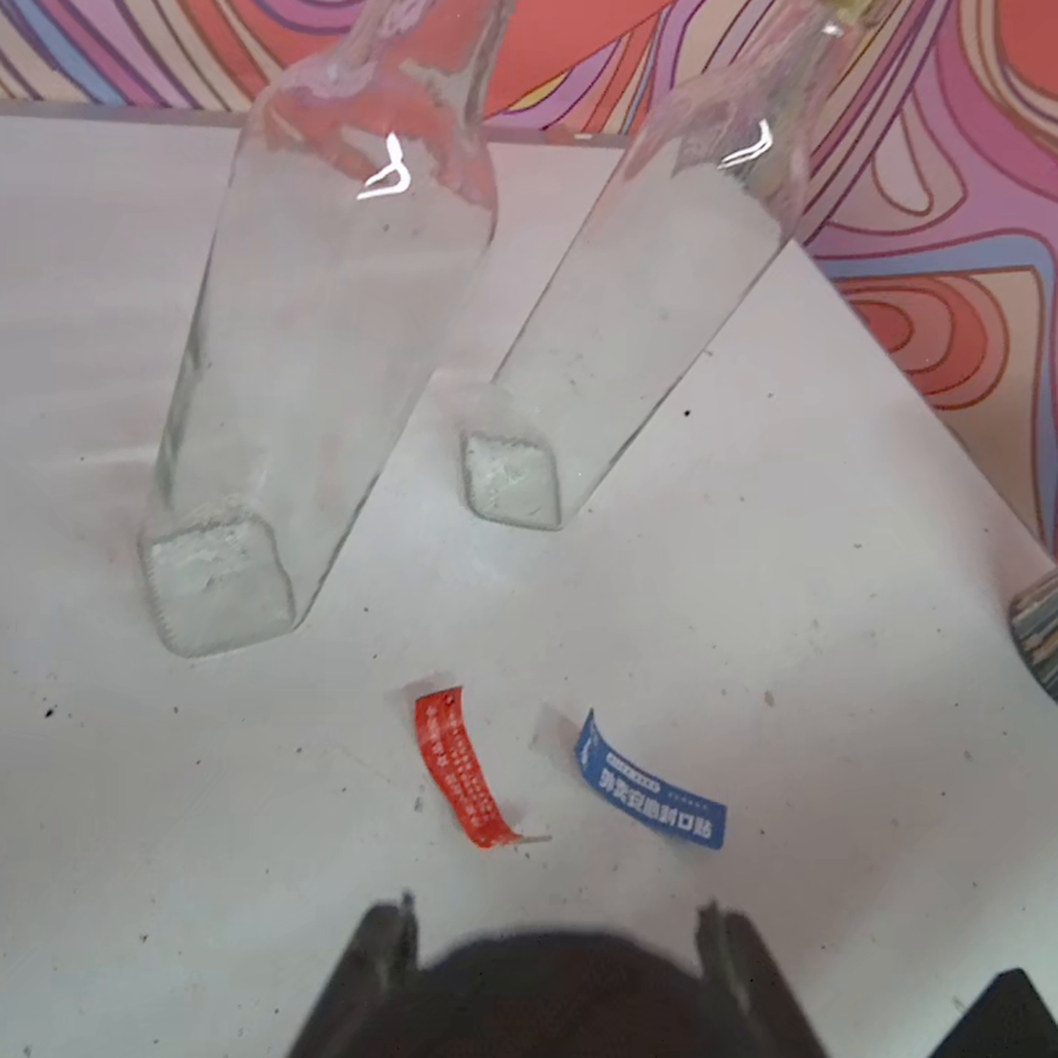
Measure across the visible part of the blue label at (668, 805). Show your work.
Real size ≈ 6.8 cm
Endpoints: (578, 743), (722, 842)
Size in the image = √((722 − 578)² + (842 − 743)²) = 175 px
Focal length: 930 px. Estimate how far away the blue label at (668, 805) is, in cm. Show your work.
Depth = focal length × real size / size in the image = 930 × 6.8 / 175 = 36.1 cm
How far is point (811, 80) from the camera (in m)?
0.297
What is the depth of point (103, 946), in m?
0.268
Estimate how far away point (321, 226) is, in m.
0.216
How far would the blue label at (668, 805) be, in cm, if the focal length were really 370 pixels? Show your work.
Depth = focal length × real size / size in the image = 370 × 6.8 / 175 = 14.4 cm
